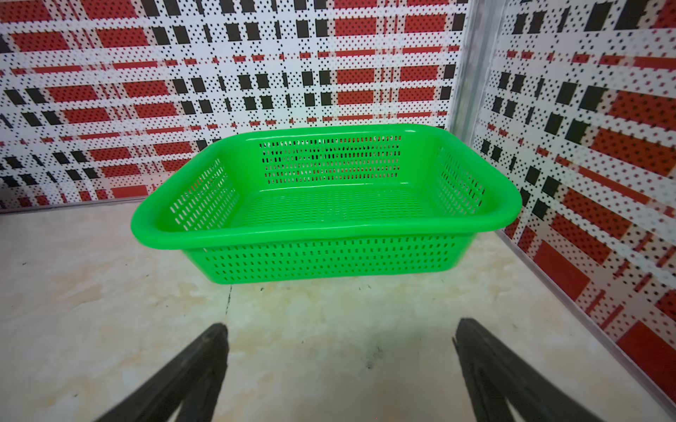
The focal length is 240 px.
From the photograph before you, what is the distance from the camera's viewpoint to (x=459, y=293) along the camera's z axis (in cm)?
26.3

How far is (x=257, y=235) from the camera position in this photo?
0.201 m

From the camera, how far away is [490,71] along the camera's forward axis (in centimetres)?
39.7

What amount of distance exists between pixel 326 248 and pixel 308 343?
0.281ft

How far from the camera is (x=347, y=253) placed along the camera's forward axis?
9.35 inches

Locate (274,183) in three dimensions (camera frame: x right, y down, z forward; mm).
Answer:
(-118, -43, 438)

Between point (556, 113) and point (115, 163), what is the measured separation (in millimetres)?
735

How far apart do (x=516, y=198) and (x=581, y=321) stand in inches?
5.26

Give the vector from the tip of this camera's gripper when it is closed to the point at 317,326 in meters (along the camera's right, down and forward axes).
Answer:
(-0.021, 0.060, 0.142)

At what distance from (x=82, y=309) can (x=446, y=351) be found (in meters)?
0.388

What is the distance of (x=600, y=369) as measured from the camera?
0.652 ft

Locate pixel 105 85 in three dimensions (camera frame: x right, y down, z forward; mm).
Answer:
(-392, -193, 397)

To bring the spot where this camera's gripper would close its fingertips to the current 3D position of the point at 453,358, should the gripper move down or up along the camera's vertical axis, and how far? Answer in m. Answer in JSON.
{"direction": "down", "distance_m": 0.073}

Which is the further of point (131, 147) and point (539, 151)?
point (131, 147)

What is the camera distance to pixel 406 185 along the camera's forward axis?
0.434 metres

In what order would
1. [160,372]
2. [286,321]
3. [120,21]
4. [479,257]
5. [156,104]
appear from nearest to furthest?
[160,372]
[286,321]
[479,257]
[120,21]
[156,104]

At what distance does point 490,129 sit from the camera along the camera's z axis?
0.409m

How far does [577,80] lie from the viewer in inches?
10.59

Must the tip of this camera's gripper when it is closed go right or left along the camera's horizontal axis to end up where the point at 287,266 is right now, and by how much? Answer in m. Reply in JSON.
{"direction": "left", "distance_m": 0.053}

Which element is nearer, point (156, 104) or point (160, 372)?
point (160, 372)

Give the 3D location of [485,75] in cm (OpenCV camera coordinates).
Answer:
(25.2, -21.1, 40.3)

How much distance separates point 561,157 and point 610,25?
0.127 m

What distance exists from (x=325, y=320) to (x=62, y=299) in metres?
0.313

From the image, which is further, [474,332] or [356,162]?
[356,162]

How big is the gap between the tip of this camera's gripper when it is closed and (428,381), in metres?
0.150

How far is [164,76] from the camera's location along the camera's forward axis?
0.403 meters

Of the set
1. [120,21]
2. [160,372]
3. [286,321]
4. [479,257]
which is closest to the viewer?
[160,372]
